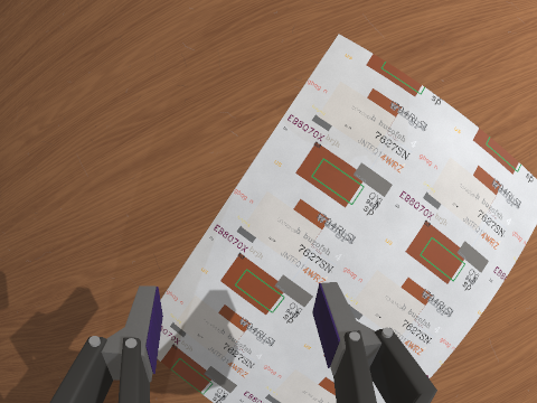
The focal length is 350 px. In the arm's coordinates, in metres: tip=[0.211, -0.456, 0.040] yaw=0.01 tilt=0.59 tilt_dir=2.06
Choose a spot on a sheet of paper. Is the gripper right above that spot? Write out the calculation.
Sheet of paper: at (355, 221)
Going straight down, the gripper lands at: (267, 268)
Offset right in the picture: about 0.062 m
Offset up in the picture: about 0.034 m
Picture right, in the arm's axes = (cos(yaw), sin(yaw)) = (cos(0.01), sin(0.01)) = (1.000, 0.010)
Picture up, in the arm's axes = (-sin(yaw), cos(yaw)) = (-0.010, 1.000)
Move = offset right * picture right + offset up * picture up = 0.062 * (1.000, 0.010) + 0.034 * (-0.010, 1.000) = (0.062, 0.035) m
New position = tip + move = (0.211, -0.456) + (0.062, 0.035) = (0.273, -0.421) m
Distance to move = sqrt(0.062^2 + 0.035^2) = 0.071 m
Lined up (within 0.02 m)? 0.071 >= 0.02, so no
